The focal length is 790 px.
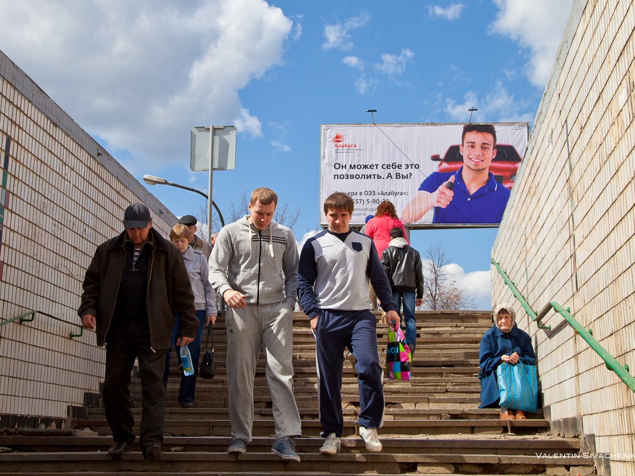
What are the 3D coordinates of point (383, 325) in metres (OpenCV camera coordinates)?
(0.84, 1.12, 10.05)

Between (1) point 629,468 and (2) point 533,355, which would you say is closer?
(1) point 629,468

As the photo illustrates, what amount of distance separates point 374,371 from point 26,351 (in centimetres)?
325

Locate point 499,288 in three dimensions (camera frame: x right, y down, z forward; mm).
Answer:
(2581, 714, 11137)

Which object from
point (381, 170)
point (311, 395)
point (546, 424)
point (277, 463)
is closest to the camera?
point (277, 463)

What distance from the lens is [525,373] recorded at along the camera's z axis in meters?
6.84

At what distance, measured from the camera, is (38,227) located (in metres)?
7.09

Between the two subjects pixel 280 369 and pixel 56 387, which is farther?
pixel 56 387

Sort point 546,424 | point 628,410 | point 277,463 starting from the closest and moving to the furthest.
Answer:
point 628,410
point 277,463
point 546,424

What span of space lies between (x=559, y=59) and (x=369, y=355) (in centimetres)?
292

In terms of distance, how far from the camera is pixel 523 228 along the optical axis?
8.35m

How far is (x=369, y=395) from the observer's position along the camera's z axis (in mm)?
5200

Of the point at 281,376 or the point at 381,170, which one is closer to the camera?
the point at 281,376

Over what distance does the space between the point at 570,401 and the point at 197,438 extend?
276cm

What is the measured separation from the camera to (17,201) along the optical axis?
668 centimetres

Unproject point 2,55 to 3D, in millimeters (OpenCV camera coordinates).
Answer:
(-2602, -1509, 6484)

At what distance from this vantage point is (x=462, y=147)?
19.4 meters

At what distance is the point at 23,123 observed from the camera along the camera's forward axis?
22.5 ft

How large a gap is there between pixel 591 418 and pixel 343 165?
1456 cm

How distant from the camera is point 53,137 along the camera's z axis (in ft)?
24.5

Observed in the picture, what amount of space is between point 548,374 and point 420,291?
221 cm

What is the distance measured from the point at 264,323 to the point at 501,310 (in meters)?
2.73

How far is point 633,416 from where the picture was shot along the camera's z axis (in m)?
4.31
